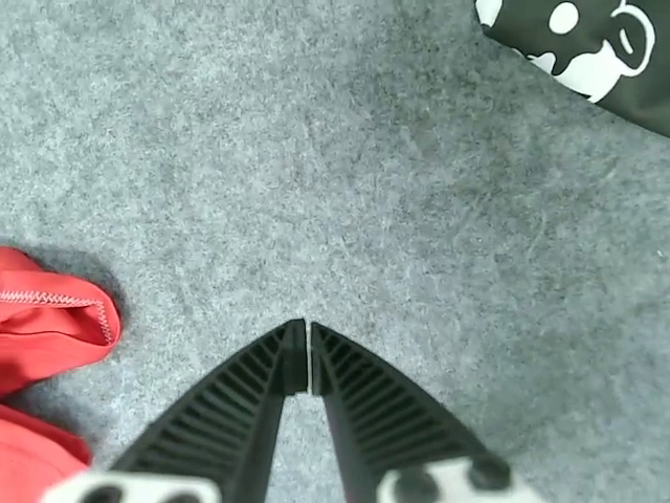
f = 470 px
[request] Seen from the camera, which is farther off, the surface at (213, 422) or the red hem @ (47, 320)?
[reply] I'd go with the red hem @ (47, 320).
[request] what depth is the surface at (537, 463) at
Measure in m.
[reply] I'd estimate 0.244 m.
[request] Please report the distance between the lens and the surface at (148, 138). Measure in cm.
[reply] The surface at (148, 138) sits about 23.2 cm away.
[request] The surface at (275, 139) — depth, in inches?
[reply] Its depth is about 8.9 in.
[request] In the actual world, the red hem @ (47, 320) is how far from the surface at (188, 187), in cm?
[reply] It comes to 9.6 cm.
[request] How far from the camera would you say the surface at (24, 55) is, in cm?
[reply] Roughly 23.1 cm from the viewpoint.
